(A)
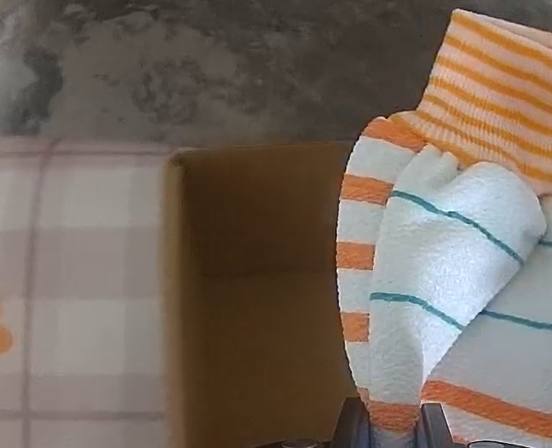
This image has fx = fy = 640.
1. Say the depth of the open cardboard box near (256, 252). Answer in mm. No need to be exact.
288 mm
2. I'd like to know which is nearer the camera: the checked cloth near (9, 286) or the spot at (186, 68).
the checked cloth near (9, 286)
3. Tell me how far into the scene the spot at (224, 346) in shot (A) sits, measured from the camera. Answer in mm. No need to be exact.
291 mm
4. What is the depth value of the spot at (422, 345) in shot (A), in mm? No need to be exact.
138 mm
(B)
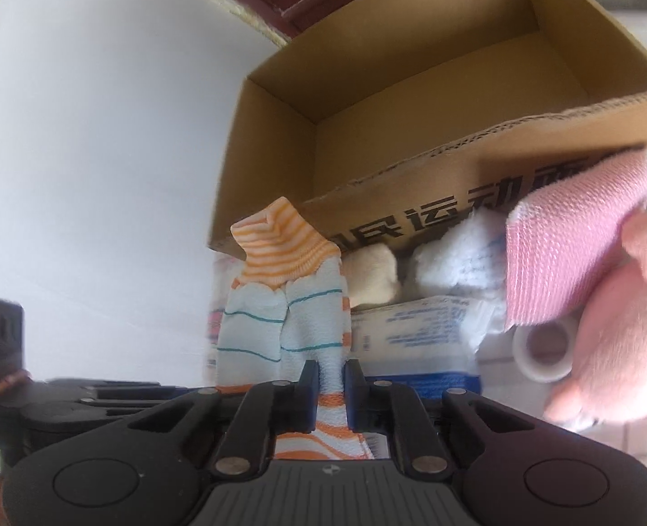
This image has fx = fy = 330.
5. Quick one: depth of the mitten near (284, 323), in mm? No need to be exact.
153 mm
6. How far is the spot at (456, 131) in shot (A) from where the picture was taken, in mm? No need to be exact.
155 mm
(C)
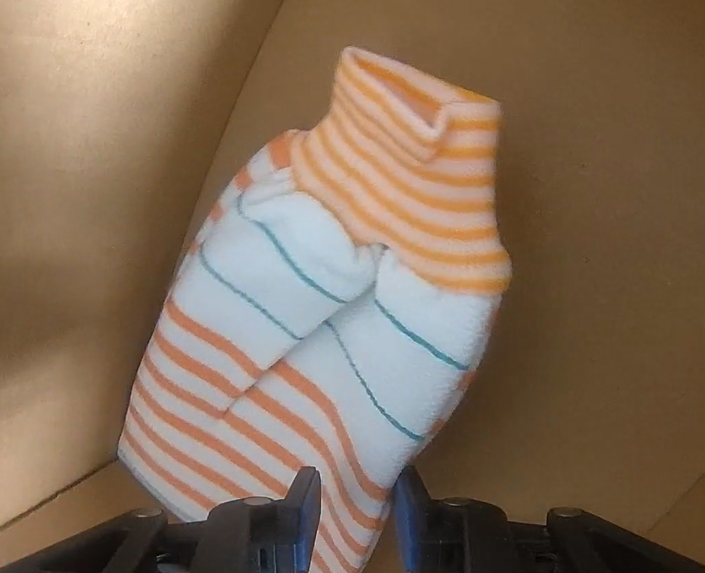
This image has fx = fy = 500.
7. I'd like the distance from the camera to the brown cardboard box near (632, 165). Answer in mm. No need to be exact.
121 mm
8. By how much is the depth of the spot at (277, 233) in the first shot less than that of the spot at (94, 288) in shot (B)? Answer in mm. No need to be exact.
308 mm
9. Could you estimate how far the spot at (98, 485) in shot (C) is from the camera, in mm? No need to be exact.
197 mm
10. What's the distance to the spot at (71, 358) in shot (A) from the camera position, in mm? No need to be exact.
292 mm
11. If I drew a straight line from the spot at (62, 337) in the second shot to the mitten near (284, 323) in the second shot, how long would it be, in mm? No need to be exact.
625 mm
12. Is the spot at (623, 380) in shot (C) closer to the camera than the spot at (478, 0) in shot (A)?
yep
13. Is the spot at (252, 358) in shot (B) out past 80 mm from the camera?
yep
